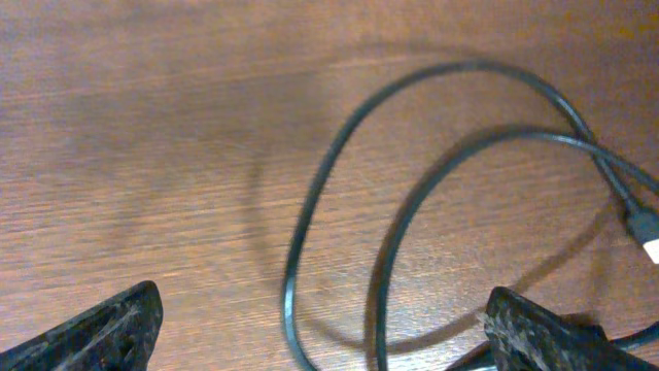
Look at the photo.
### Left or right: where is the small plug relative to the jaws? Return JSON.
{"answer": "right"}

